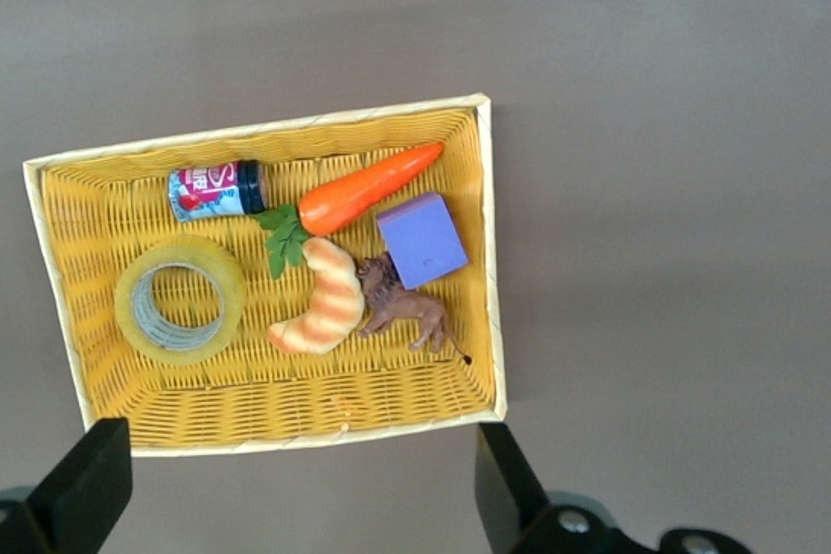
1. Reading this image like a line of English text, which would you reach first, the tape or the croissant toy?
the tape
2. If the photo were cut along a vertical line running between the tape and the croissant toy, which piece would hold the tape, the right or left one?
left
3. The yellow basket near <64, 267> would linger in the frame longest under a pan in which direction, right or left?
left
4. If you read the image row by row starting at the top edge, which of the jar or the tape comes up first?
the jar
5. Gripper shoves the jar sideways, camera view: which way does it go, left or right?
left
